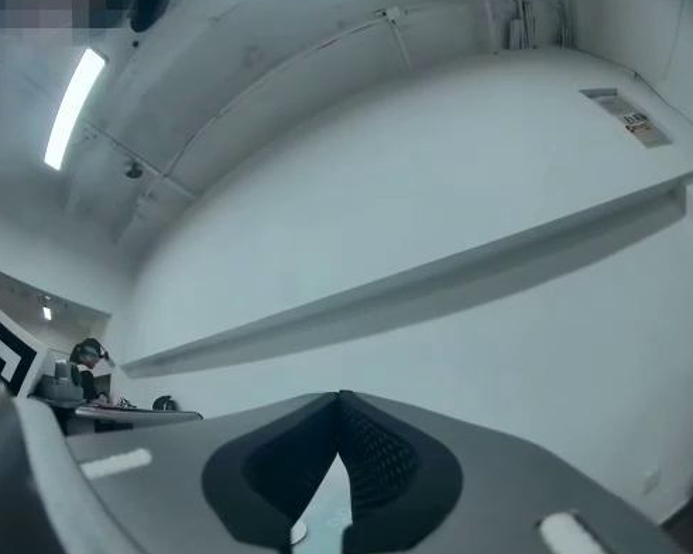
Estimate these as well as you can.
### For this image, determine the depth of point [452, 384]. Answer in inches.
About 26.3 inches

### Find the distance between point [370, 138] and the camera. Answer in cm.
About 113.0 centimeters

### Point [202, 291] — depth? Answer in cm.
About 133.4 centimeters

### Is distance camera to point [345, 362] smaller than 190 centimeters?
Yes

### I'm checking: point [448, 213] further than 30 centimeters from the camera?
Yes

